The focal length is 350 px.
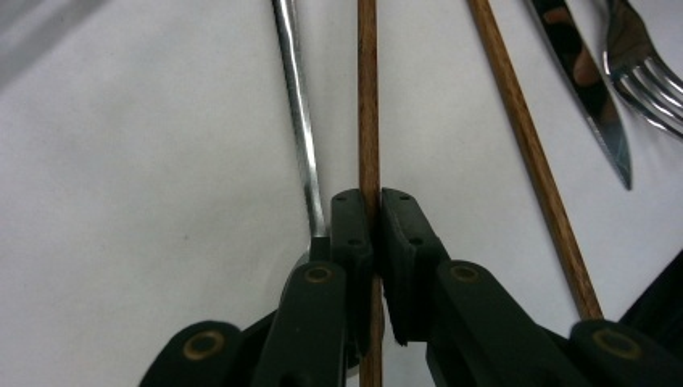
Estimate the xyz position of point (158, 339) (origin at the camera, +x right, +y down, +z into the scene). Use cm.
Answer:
(-6.3, 5.0, 12.0)

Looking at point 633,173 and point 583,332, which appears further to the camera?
point 633,173

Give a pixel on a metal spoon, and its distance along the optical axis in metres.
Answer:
(297,121), 0.123 metres

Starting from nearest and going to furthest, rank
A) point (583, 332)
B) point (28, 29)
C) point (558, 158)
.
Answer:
point (583, 332)
point (28, 29)
point (558, 158)

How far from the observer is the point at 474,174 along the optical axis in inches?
5.25

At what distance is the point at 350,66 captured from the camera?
126mm

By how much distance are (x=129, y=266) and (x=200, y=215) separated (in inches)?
1.14

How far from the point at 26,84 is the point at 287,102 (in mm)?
83

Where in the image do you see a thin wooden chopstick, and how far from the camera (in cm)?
(368, 105), 12.3 cm

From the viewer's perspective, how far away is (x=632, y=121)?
0.465 ft

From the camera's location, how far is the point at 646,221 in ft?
0.47

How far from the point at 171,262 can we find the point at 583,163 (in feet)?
0.53

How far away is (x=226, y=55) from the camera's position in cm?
12.0

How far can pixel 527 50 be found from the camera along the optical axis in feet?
0.44

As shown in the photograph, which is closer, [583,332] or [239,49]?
[583,332]

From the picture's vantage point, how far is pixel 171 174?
0.12 metres

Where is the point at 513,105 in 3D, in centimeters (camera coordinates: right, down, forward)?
(6.6, -3.4, 13.4)

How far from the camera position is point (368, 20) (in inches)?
4.88
